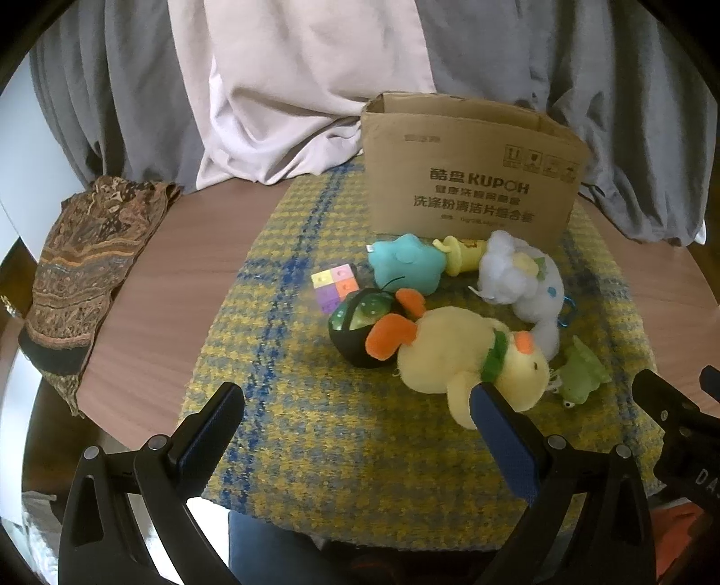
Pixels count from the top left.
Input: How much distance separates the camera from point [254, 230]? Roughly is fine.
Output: 38 cm from the camera.
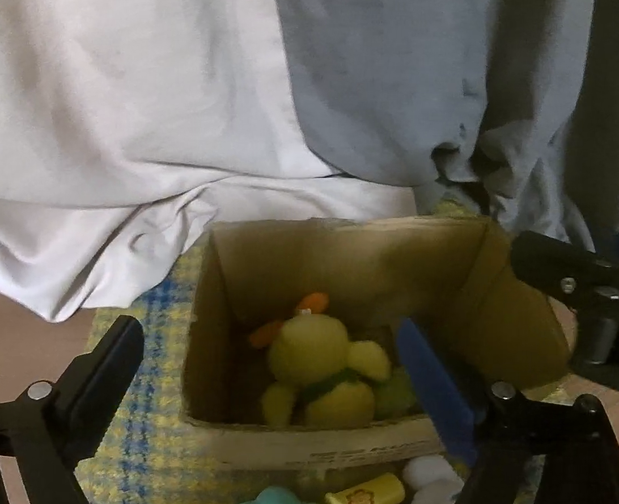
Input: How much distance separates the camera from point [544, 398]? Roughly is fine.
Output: 16 cm from the camera.
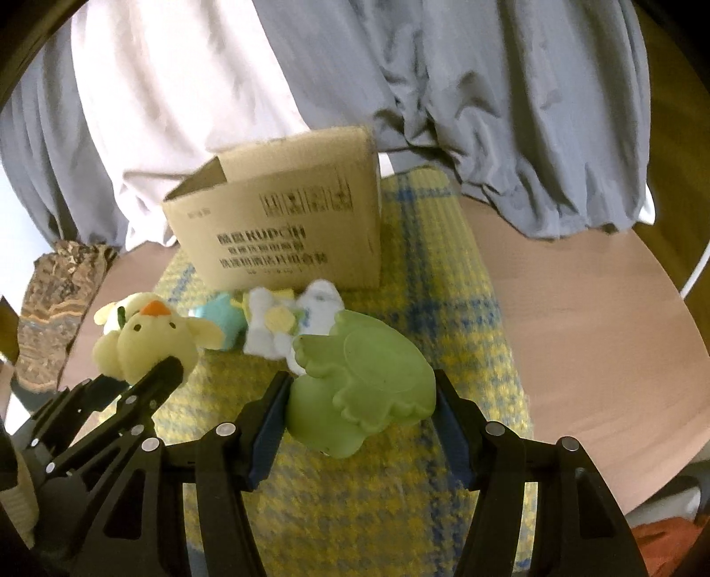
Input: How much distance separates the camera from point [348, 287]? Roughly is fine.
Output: 31 cm from the camera.
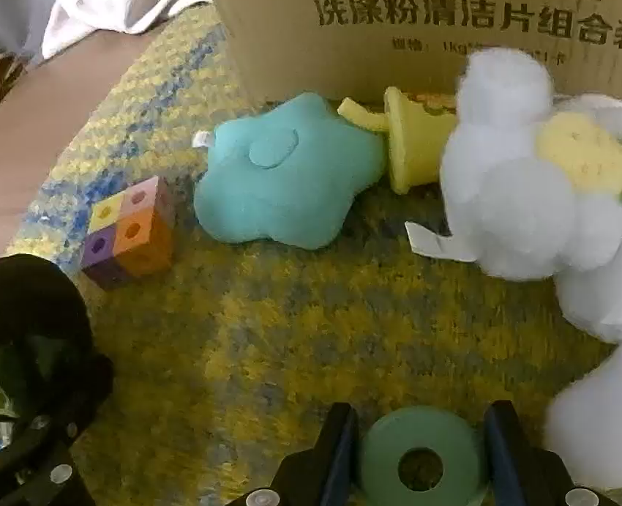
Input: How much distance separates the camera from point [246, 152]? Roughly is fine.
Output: 18 cm from the camera.
